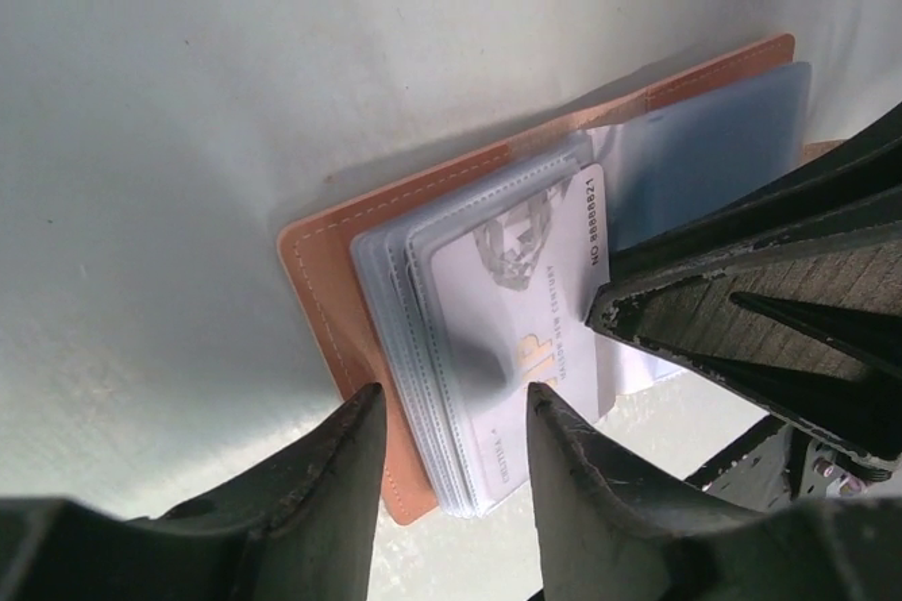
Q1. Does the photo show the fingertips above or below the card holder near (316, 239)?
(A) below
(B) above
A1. A

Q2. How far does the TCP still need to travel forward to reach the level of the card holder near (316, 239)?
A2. 13 millimetres.

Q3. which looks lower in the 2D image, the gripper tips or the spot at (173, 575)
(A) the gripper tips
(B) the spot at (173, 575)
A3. B

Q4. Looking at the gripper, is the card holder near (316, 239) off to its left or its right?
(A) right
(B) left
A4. B

